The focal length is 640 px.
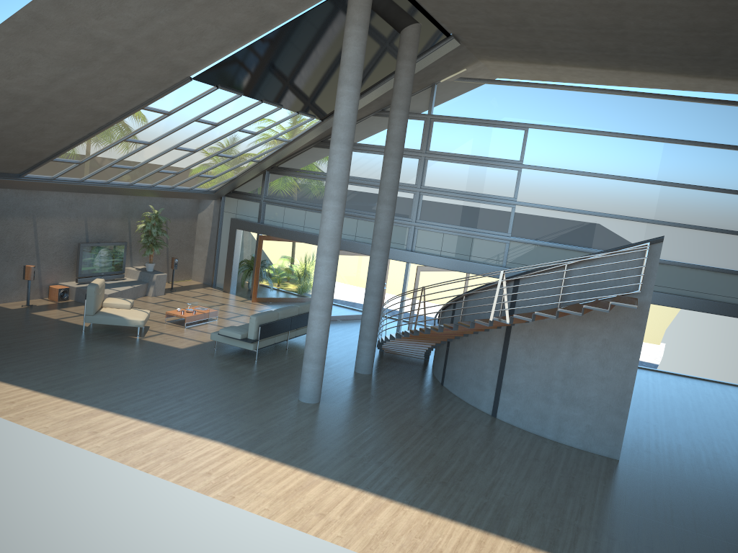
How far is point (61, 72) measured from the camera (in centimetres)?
979

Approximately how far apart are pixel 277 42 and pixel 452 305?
5.97 metres

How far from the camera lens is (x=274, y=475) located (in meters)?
8.13

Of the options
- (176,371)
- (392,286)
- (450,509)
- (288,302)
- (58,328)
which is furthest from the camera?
(392,286)

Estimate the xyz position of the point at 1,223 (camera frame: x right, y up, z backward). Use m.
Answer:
(-8.22, 1.18, -14.28)

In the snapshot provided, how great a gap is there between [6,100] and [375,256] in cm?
685

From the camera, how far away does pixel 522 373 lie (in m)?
11.1

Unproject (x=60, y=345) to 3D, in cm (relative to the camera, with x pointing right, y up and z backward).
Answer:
(-589, -132, -1222)

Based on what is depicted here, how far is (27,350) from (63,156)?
396 cm

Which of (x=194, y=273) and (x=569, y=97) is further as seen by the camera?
(x=194, y=273)

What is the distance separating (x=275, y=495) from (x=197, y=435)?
1.95 m

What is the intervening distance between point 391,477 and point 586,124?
10178 millimetres

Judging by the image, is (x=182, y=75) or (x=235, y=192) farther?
(x=235, y=192)

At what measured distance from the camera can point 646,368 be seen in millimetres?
16920

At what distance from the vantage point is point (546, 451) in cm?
1022

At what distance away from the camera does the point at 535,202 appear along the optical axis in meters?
15.5

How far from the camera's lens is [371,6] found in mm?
10165

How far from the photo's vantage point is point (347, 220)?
17.4 metres

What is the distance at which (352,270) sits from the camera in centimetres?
1774

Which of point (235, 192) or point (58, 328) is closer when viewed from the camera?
point (58, 328)

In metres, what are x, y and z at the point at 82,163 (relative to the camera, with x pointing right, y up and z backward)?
(-6.04, 2.39, -13.48)

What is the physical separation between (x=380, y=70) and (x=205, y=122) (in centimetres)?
390

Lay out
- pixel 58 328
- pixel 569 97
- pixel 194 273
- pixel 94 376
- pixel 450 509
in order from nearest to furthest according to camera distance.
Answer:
1. pixel 450 509
2. pixel 94 376
3. pixel 58 328
4. pixel 569 97
5. pixel 194 273
